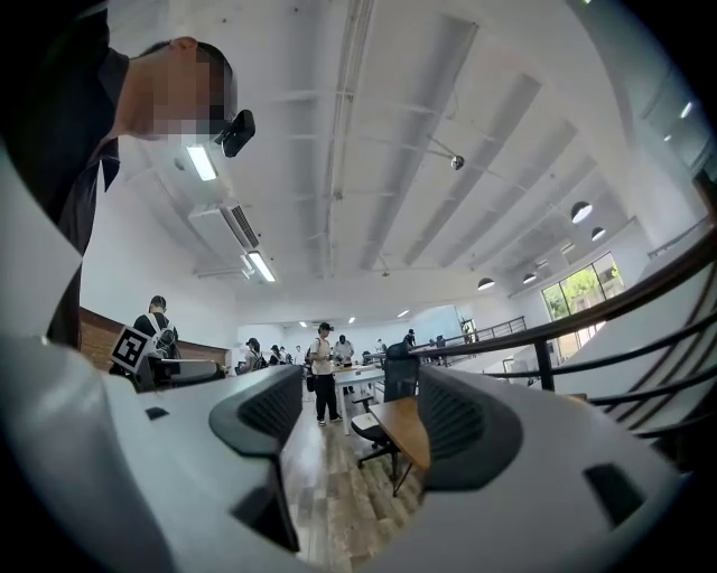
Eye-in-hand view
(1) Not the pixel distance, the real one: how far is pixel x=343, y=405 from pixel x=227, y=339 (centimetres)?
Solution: 360.7 cm
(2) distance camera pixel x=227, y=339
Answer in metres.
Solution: 3.617 m
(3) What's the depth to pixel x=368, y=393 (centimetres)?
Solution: 371.1 cm
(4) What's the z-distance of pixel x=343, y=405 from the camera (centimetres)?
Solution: 195.7 cm
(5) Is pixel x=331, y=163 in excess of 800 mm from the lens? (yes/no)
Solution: Yes
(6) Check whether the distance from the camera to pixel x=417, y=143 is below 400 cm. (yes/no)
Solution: Yes
